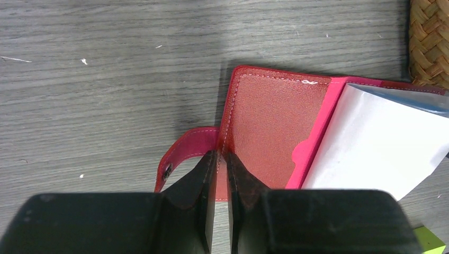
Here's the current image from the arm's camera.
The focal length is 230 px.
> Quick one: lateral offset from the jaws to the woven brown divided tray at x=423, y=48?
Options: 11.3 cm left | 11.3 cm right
11.3 cm right
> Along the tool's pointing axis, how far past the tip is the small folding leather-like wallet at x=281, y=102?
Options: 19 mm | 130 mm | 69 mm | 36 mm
19 mm
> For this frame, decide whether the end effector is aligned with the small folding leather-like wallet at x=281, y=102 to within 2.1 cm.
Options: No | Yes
No
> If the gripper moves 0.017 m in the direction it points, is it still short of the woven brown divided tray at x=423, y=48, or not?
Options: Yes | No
Yes
